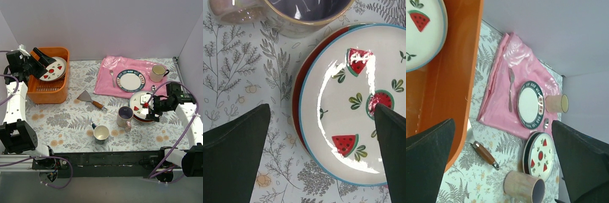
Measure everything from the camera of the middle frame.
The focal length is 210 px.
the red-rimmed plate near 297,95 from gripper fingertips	10.8 centimeters
